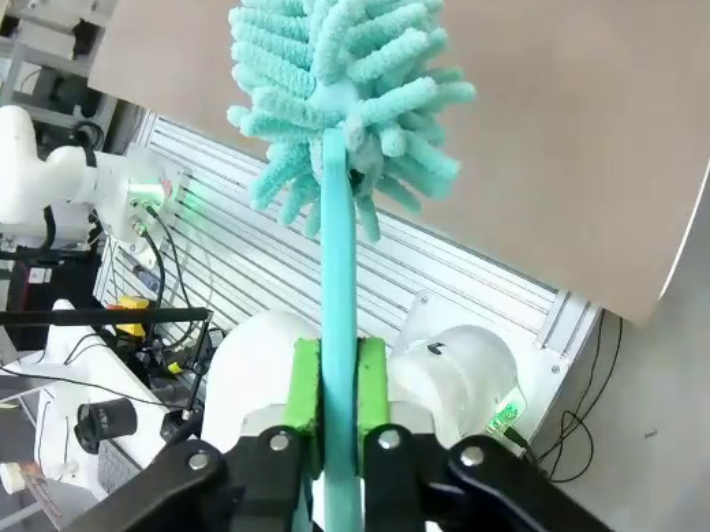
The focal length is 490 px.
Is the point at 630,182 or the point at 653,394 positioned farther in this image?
the point at 653,394

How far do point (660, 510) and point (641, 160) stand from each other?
118.4 centimetres

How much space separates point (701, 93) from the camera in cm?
41.6

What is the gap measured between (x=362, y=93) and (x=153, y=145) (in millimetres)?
1068

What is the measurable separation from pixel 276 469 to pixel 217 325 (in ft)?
2.912

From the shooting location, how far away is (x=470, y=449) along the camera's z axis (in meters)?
0.098

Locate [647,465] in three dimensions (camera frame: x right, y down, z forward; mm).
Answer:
(829, 560, 1136)

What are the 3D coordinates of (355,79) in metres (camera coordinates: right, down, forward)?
(0.001, -0.061, 0.153)

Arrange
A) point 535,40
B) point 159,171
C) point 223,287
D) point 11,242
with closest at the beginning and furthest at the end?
point 535,40, point 223,287, point 159,171, point 11,242

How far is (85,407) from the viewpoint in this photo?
0.871 meters

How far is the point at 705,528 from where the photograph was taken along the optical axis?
3.305 feet

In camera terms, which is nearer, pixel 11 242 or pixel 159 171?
pixel 159 171

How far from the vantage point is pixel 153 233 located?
3.341ft

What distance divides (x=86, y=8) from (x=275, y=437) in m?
3.752

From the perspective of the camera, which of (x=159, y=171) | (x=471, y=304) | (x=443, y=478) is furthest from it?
(x=159, y=171)

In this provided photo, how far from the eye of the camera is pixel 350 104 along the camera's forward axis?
154 millimetres

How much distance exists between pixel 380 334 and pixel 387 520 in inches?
26.92

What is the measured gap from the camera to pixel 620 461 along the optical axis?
3.869ft

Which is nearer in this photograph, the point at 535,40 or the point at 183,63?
the point at 535,40

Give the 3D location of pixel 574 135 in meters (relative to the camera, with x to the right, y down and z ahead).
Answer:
(0.242, -0.141, 0.493)

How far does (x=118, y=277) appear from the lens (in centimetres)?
110.7

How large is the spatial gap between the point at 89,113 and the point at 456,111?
231.8 centimetres

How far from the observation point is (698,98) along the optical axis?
418mm
